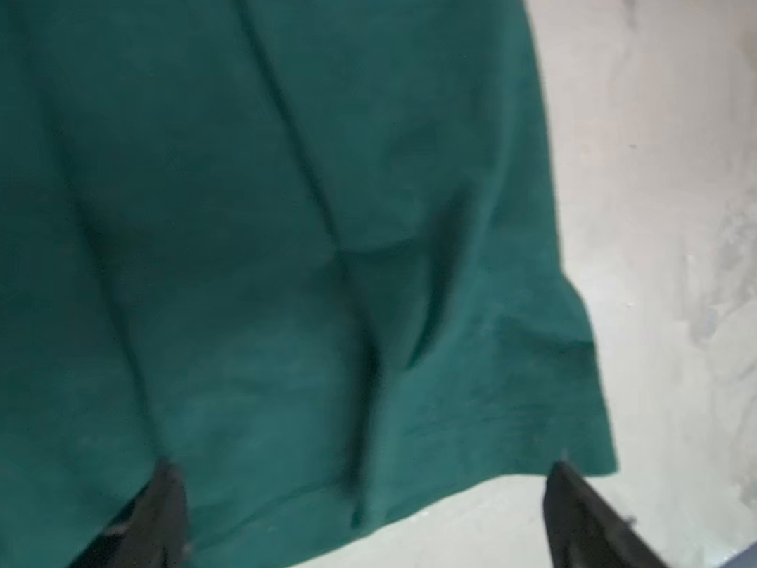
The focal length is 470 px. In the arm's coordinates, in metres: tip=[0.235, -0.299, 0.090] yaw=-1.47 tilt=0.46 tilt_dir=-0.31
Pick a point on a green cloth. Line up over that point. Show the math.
Green cloth: at (134, 200)
Going straight down, the gripper lands at: (318, 358)
Offset right in the picture ~ -0.059 m
Offset up in the picture ~ 0.053 m
Picture right, in the arm's axes = (cos(yaw), sin(yaw)) = (cos(-1.47), sin(-1.47)) = (0.101, -0.995)
Picture up, in the arm's axes = (-sin(yaw), cos(yaw)) = (0.995, 0.101)
Move = offset right * picture right + offset up * picture up = -0.059 * (0.101, -0.995) + 0.053 * (0.995, 0.101) = (0.047, 0.064) m
Goal = tip + move = (0.235, -0.299) + (0.047, 0.064) = (0.282, -0.235) m
Distance to move = sqrt(0.047**2 + 0.064**2) = 0.079 m
Already lined up (within 0.02 m)? 0.079 >= 0.02, so no
